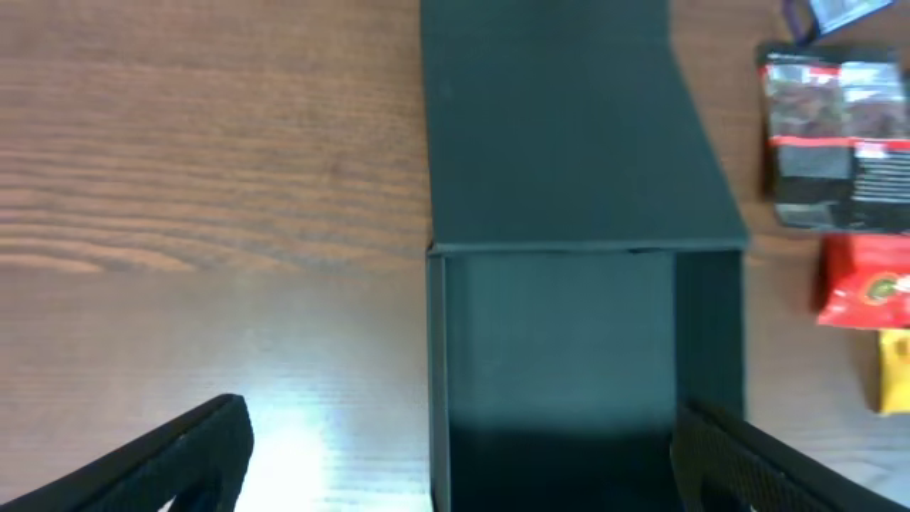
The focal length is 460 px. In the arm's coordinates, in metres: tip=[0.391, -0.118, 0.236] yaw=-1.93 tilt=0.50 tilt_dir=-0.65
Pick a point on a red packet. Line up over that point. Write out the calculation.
Red packet: at (868, 305)
Spot straight below the gripper: (404, 310)
Error right in the image ≈ 0.356 m
Error up in the image ≈ 0.004 m
Image right, in the arm's axes = (cos(yaw), sin(yaw)) = (cos(-1.93), sin(-1.93)) = (-0.352, -0.936)
Image up, in the arm's axes = (-sin(yaw), cos(yaw)) = (0.936, -0.352)
Move = error right × image right + error up × image up = 0.356 × (-0.352, -0.936) + 0.004 × (0.936, -0.352) = (-0.122, -0.335) m
New position = tip + move = (0.391, -0.118) + (-0.122, -0.335) = (0.269, -0.453) m
Distance to move = √((-0.122)² + (-0.335)²) = 0.357 m
Lined up before the move (within 0.02 m)? 0.357 ≥ 0.02, so no
